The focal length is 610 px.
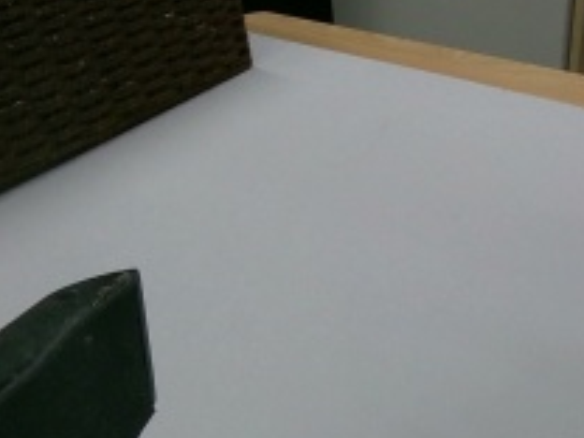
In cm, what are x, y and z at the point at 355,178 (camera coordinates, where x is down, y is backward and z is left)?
(-2.7, -40.3, -4.3)

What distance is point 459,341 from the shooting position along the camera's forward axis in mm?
275

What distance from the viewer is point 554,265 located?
30.2 centimetres

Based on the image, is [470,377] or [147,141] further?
[147,141]

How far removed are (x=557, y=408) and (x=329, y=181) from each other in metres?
0.215

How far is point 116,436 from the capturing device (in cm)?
8.8

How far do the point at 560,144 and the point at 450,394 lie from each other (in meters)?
0.221

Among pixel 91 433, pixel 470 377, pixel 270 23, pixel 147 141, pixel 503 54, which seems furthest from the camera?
pixel 503 54

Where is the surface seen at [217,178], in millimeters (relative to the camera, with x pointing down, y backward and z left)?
(-27, -432, 49)

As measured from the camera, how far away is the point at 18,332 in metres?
0.078

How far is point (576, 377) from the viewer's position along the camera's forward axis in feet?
0.801

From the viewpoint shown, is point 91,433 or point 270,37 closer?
point 91,433

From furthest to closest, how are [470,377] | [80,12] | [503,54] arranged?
[503,54], [80,12], [470,377]

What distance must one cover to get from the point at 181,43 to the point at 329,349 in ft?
1.066

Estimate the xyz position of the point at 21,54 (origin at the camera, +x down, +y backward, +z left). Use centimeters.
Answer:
(-10.8, -44.1, 17.6)

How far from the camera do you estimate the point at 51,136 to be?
469 millimetres

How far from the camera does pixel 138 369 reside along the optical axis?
0.093m

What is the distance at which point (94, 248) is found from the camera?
38.9 cm

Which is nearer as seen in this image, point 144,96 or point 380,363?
point 380,363

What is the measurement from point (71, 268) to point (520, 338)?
0.257m

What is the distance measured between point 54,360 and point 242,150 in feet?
1.274

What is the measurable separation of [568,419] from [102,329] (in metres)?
0.209

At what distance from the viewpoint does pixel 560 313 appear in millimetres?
276
